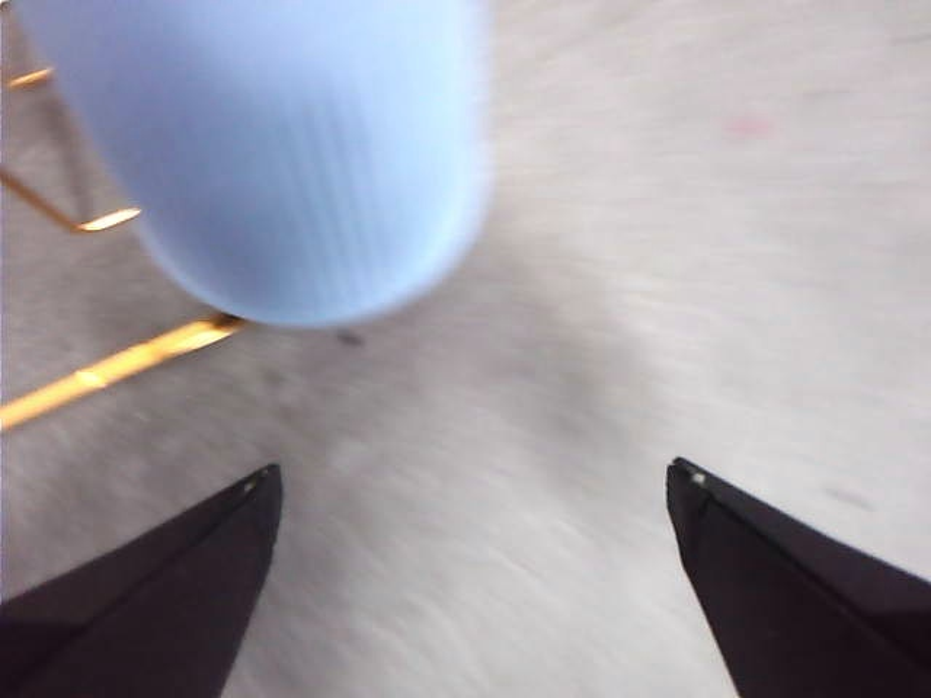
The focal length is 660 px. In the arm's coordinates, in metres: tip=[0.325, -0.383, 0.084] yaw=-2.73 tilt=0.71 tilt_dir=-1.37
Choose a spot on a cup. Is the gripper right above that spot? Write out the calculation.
Cup: at (293, 162)
Spot straight below the gripper: (438, 513)
Offset right in the image ~ -0.037 m
Offset up in the image ~ 0.049 m
Image right, in the arm's axes = (cos(yaw), sin(yaw)) = (cos(-2.73), sin(-2.73)) = (-0.916, -0.400)
Image up, in the arm's axes = (-sin(yaw), cos(yaw)) = (0.400, -0.916)
Move = offset right * image right + offset up * image up = -0.037 * (-0.916, -0.400) + 0.049 * (0.400, -0.916) = (0.053, -0.030) m
Goal = tip + move = (0.325, -0.383) + (0.053, -0.030) = (0.378, -0.413) m
Distance to move = sqrt(0.053**2 + (-0.030)**2) = 0.061 m
Lined up (within 0.02 m)? 0.061 >= 0.02, so no
